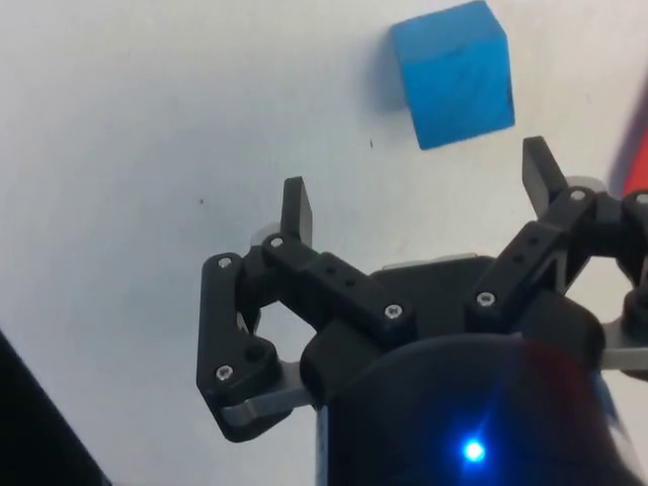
- What is the true 3D distance from point (x=454, y=236) to point (x=433, y=214)? Tell me briefly.
- About 2.5cm, straight-line.
- Point (x=532, y=22) from point (x=512, y=81), distance? Tell me briefly.
- About 3.3cm, straight-line.
- quick q: point (x=532, y=22) under 23cm from the cam?
- no
- Range to point (x=614, y=305)? Answer in a sentence.
- It's roughly 46.8cm from the lens.
- Distance, point (x=614, y=305) to point (x=104, y=399)? Answer in a sentence.
- I'd say 41.4cm.
- How much more remote from the camera is point (x=433, y=214) than point (x=512, y=81)? Tell me briefly.
- About 5.8cm further away.
